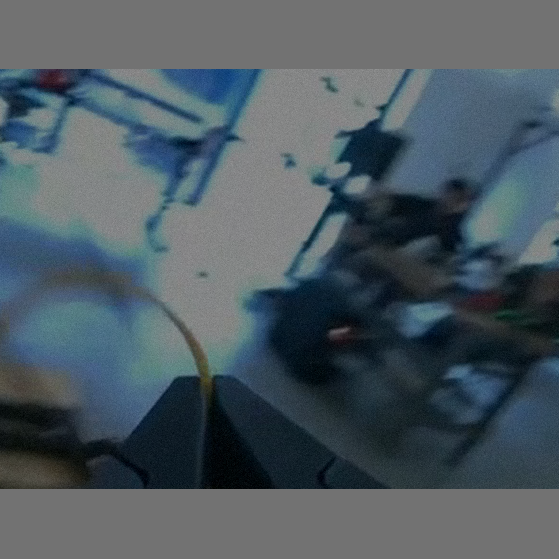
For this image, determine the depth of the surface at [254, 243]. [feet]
Its depth is about 16.0 feet.
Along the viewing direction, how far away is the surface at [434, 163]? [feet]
About 15.7 feet from the camera.
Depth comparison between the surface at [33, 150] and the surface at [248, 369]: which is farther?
It's the surface at [33, 150].
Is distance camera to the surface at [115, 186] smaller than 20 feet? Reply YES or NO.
YES
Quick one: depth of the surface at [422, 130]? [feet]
Roughly 15.7 feet from the viewpoint.
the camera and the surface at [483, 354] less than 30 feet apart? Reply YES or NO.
YES
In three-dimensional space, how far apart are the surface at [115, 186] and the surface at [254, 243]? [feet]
About 3.8 feet, straight-line.
